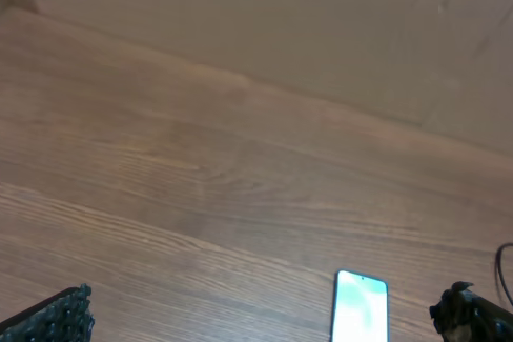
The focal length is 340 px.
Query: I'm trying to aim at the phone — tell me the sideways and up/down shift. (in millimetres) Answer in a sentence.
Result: Lining up the fingers on the phone means moving them 139 millimeters right and 300 millimeters down.
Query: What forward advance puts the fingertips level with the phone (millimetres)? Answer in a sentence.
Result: The phone lies ahead of the gripper tips, along the gripper axis, by 242 millimeters.
